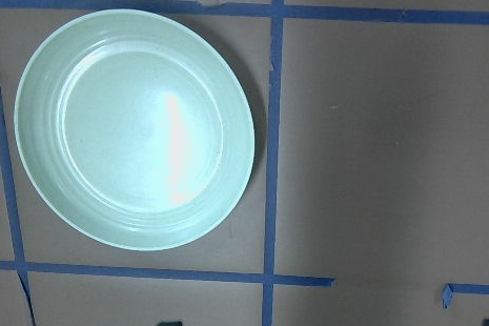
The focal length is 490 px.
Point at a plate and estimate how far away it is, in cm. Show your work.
Location: (134, 125)
Opposite edges: (44, 41), (223, 219)
Size in the image = sqrt((223 - 44)^2 + (219 - 41)^2) = 252 px
Physical size: about 19.6 cm
Distance from the camera = focal length * physical size / size in the image = 490 * 19.6 / 252 = 38.1 cm
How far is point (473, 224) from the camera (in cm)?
44.0
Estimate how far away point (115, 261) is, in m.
0.464
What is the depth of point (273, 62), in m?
0.402
